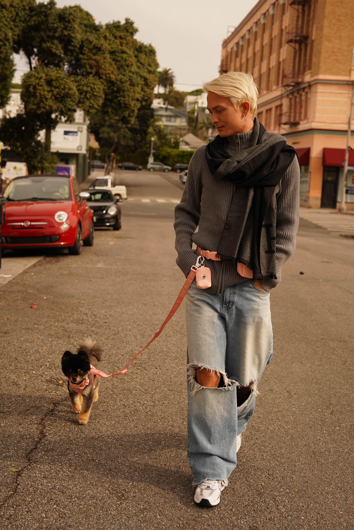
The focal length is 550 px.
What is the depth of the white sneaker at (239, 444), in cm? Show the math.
Opposite edges: (238, 434), (237, 452)
True span parallel to the image plane ~ 10.9 cm
Span in the image = sqrt((238 - 237)**2 + (452 - 434)**2) = 18 px
Depth = focal length * true span / span in the image = 550 * 10.9 / 18 = 333.1 cm
